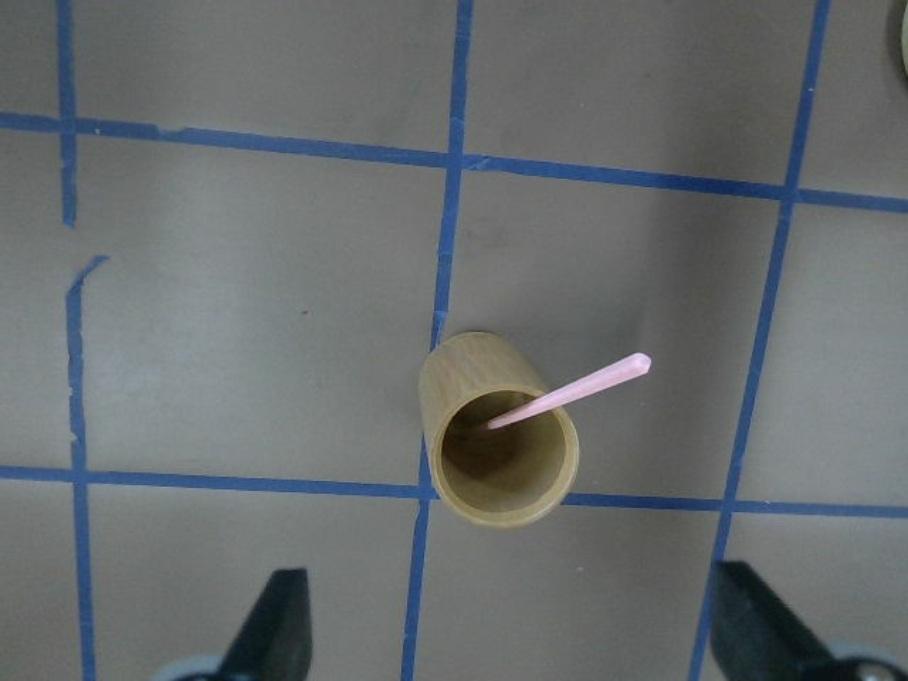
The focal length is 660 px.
What left-right and up-down translation of the end effector aligns it with the chopstick near <568, 392>, leaving depth alone?
A) left 4 cm, down 2 cm B) right 4 cm, up 2 cm C) left 4 cm, up 2 cm D) right 4 cm, down 2 cm
B
What is the projected distance from the fingertips to the chopstick near <568, 392> along the approach direction?
A) 8 cm B) 15 cm
B
If we only count the gripper's forward direction, how far is the cylinder near <500, 451> from the fingertips?
A) 13 cm B) 27 cm
B
Would the tool's pointing direction hit within 2.3 cm of the cylinder near <500, 451>?
A) No B) Yes
A
